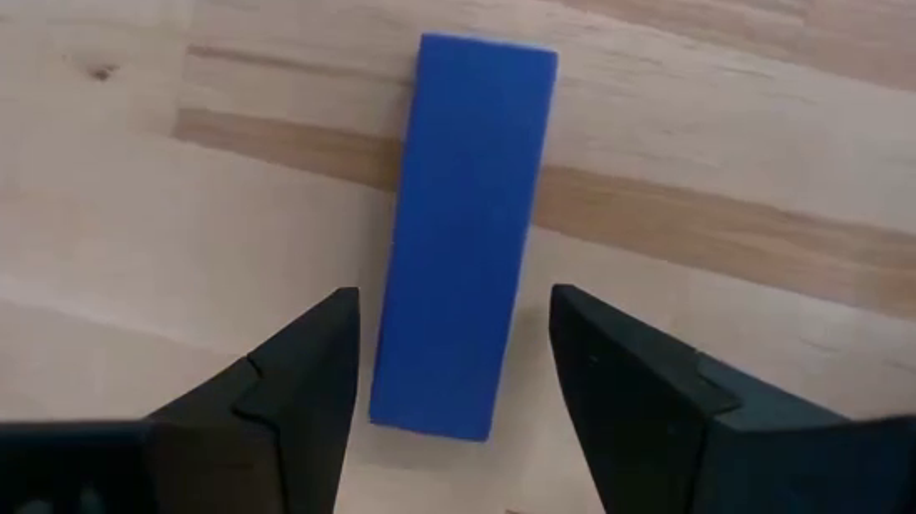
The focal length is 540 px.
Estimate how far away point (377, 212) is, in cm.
11.5
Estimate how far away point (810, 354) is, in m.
0.117
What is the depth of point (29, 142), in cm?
11.4
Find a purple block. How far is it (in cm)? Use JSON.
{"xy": [463, 236], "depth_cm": 10.0}
